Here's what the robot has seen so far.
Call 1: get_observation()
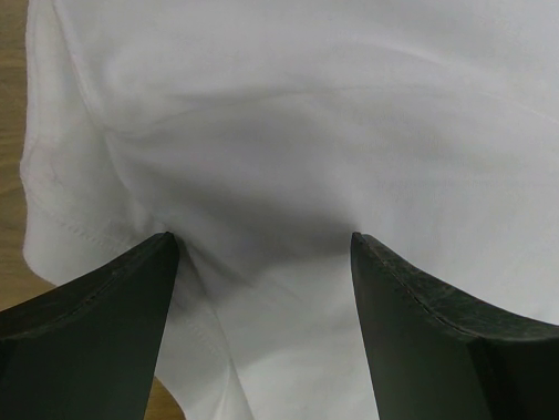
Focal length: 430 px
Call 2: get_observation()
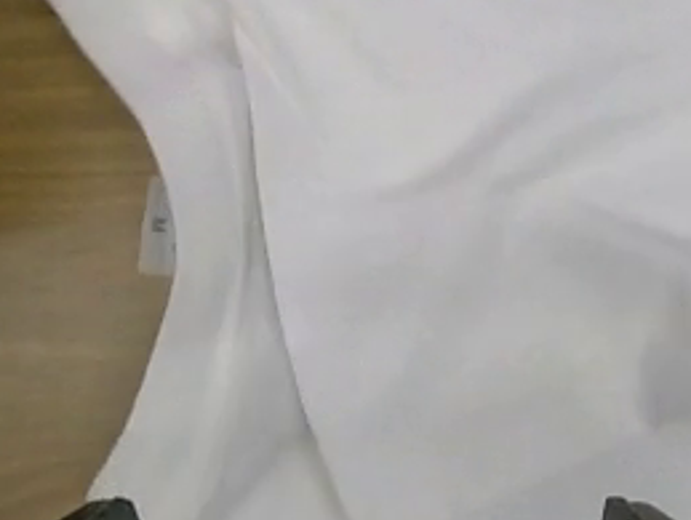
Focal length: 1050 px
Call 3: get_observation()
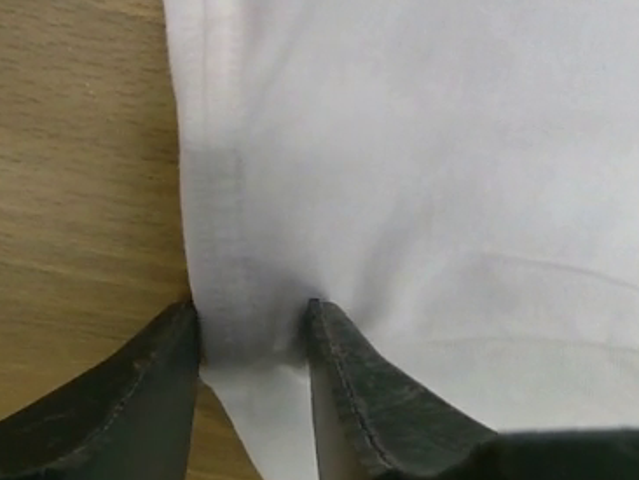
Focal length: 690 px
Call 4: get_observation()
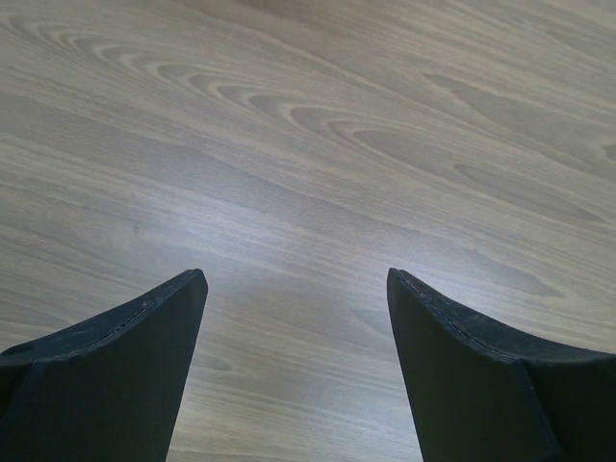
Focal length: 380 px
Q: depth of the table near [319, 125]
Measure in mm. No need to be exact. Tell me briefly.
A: Approximately 319 mm.
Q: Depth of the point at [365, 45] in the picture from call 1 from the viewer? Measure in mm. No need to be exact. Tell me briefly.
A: The depth is 133 mm.
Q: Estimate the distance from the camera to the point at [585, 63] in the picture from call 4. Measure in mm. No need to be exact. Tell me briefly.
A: Close to 367 mm.
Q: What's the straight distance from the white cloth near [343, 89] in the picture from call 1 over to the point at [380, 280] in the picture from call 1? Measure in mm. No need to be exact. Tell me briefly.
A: Close to 63 mm.
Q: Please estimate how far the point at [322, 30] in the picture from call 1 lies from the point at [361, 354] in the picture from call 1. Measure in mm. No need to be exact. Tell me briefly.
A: approx 124 mm
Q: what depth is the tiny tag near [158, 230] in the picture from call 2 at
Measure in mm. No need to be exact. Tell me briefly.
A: Maybe 305 mm.
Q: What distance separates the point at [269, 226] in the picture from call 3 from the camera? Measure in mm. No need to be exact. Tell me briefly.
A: 140 mm.
